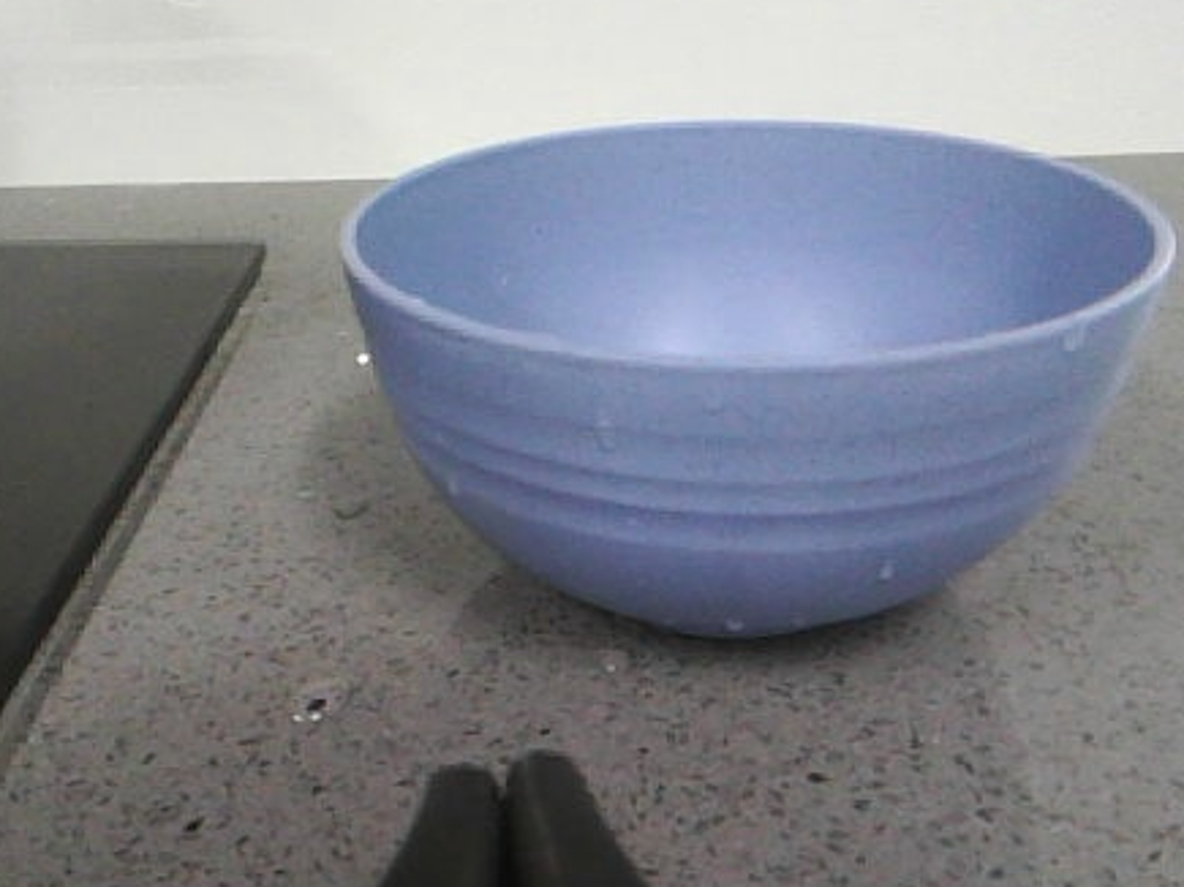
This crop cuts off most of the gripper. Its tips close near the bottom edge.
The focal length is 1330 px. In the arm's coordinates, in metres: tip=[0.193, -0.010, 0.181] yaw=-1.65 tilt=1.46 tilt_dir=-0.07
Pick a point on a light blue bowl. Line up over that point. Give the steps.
Light blue bowl: pixel (744, 376)
Spot straight below the gripper: below the picture
Offset right in the picture ≈ 0.033 m
Offset up in the picture ≈ 0.082 m
Picture right, in the arm's axes = (cos(yaw), sin(yaw)) = (cos(-1.65), sin(-1.65)) = (-0.079, -0.997)
Picture up, in the arm's axes = (-sin(yaw), cos(yaw)) = (0.997, -0.079)
Move = offset right × picture right + offset up × picture up = 0.033 × (-0.079, -0.997) + 0.082 × (0.997, -0.079) = (0.079, -0.039) m
Target = tip + move = (0.193, -0.010) + (0.079, -0.039) = (0.272, -0.049) m
Distance to move = √(0.079² + (-0.039)²) = 0.088 m
Lined up to begin with (within 0.02 m)? 0.088 ≥ 0.02, so no
